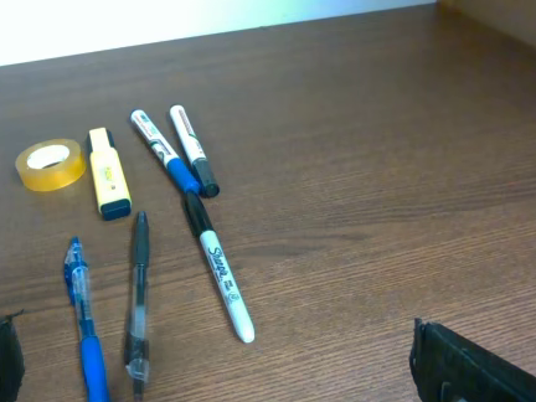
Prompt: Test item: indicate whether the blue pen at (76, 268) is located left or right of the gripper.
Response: left

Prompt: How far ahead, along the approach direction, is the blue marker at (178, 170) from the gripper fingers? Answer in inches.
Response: 9.8

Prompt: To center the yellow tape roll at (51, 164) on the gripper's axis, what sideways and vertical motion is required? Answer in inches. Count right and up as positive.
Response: -6.1, -2.1

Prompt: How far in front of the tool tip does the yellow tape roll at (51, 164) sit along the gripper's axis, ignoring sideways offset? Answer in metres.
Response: 0.268

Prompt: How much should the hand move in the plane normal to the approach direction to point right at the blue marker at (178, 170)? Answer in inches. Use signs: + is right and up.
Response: -1.5, -2.1

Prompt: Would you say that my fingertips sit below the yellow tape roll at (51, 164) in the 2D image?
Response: yes

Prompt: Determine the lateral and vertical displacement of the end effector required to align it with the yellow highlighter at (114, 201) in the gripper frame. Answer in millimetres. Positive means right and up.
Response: -85, -66

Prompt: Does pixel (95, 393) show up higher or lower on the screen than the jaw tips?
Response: lower

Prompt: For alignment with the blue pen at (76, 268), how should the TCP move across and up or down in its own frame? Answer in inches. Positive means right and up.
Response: -3.9, -3.6

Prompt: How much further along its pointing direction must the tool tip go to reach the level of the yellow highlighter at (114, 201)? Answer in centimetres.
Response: 21.6

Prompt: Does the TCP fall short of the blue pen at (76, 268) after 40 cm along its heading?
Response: no

